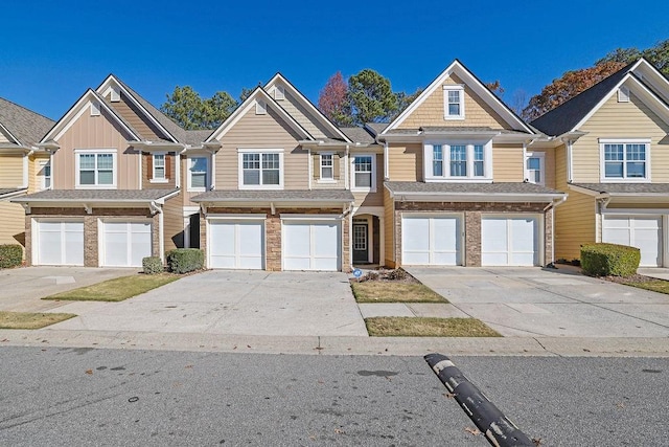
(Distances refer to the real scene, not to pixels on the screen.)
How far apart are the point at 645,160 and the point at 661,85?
183 inches

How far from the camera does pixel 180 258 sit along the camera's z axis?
13.3 m

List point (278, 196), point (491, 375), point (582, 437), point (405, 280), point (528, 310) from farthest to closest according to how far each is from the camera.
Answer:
point (278, 196) → point (405, 280) → point (528, 310) → point (491, 375) → point (582, 437)

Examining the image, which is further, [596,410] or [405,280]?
[405,280]

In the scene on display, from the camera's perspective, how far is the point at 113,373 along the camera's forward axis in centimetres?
439

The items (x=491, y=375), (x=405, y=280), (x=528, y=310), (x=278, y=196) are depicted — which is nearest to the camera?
(x=491, y=375)

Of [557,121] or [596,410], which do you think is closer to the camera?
[596,410]

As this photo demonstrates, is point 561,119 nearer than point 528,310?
No

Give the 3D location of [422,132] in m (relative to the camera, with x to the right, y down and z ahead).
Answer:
(4.12, -4.24, 15.48)

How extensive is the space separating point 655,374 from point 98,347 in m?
8.16

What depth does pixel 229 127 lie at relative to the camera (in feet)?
53.1

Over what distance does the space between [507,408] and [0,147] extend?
23.6 meters

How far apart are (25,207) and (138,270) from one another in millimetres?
6209

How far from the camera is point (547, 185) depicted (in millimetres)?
17062

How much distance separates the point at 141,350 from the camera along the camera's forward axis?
5277 millimetres

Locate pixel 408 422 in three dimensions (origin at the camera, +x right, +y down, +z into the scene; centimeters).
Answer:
(72, 195, 325)

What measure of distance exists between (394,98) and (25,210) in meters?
30.0

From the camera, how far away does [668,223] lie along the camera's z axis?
1477cm

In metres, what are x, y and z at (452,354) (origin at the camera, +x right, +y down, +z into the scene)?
(1.81, 2.01, 5.11)

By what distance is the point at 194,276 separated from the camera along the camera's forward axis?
1266 cm

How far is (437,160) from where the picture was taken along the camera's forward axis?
626 inches

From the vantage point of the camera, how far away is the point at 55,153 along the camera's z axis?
16.2 meters

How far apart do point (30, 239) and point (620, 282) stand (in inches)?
945
